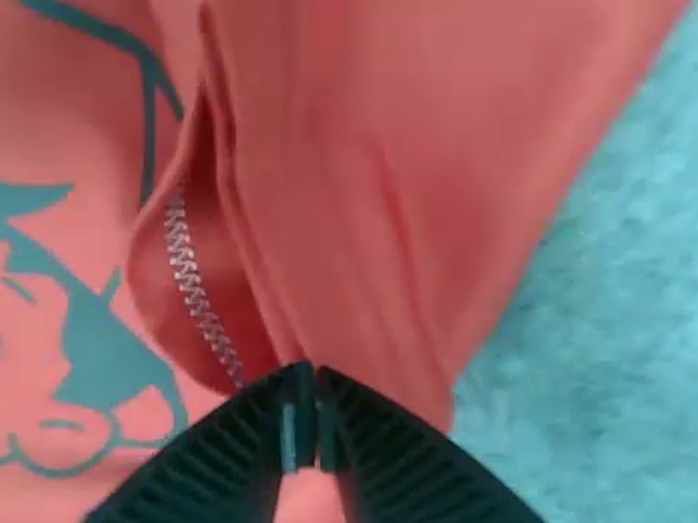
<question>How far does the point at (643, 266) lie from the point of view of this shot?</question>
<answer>16.2 cm</answer>
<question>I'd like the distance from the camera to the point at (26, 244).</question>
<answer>14.8 cm</answer>
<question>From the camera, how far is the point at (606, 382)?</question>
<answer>17.5 cm</answer>
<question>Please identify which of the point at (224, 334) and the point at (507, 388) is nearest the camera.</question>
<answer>the point at (224, 334)</answer>
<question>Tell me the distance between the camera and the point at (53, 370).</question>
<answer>15.7 cm</answer>
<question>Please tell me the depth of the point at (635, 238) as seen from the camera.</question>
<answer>15.8 cm</answer>
